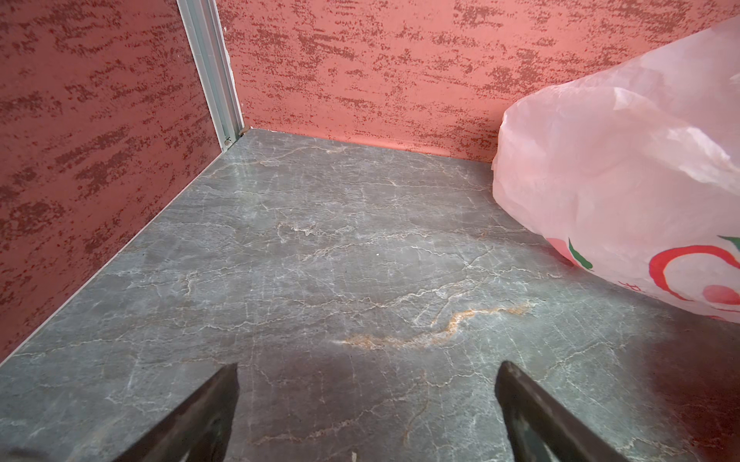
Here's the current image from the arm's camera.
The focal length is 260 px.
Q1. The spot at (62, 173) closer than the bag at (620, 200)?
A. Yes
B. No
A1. B

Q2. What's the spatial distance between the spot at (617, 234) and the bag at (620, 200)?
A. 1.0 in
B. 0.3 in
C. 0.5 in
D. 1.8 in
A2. A

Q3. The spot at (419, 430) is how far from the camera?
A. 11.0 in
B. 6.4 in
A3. B

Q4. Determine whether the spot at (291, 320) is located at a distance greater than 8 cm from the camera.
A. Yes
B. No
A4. A

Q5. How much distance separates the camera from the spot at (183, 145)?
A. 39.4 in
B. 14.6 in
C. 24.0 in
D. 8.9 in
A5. B

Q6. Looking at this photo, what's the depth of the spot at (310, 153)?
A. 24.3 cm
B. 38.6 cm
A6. B

